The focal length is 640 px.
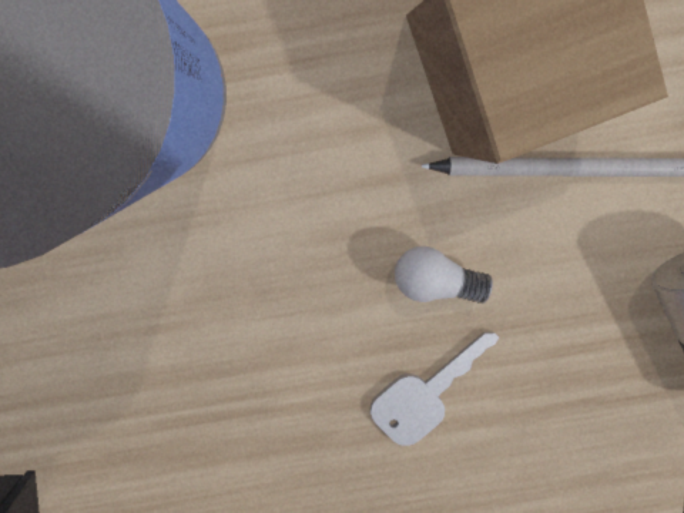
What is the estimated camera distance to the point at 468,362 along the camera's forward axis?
25.8cm

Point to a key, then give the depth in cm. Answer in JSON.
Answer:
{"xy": [422, 396], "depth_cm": 25.9}

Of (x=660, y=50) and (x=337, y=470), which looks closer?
(x=660, y=50)

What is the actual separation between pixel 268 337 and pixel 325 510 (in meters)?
0.081

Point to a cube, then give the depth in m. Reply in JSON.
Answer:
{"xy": [533, 69], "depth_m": 0.186}

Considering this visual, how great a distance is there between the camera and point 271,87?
0.231 meters

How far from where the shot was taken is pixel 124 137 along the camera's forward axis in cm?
9.6

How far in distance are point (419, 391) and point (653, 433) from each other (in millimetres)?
103

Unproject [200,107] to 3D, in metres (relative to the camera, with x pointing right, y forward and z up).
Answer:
(-0.036, 0.158, 0.037)

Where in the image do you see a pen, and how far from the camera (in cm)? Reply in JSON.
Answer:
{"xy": [597, 167], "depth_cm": 24.2}

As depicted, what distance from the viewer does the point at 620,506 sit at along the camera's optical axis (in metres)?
0.282

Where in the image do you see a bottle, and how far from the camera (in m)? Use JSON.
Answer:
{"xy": [14, 121], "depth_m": 0.078}

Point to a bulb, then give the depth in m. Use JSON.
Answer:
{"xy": [439, 278], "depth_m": 0.231}

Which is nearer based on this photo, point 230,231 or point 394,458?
point 230,231

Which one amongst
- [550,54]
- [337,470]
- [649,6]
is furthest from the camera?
[337,470]

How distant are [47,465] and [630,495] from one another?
0.806ft

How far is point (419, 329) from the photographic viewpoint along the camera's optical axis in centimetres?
25.6

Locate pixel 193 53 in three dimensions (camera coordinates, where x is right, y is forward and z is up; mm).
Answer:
(-34, 145, 47)

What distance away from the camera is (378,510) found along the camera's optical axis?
272mm

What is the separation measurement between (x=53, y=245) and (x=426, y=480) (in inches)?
8.33

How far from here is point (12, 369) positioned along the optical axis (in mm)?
244

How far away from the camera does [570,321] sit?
0.858 feet
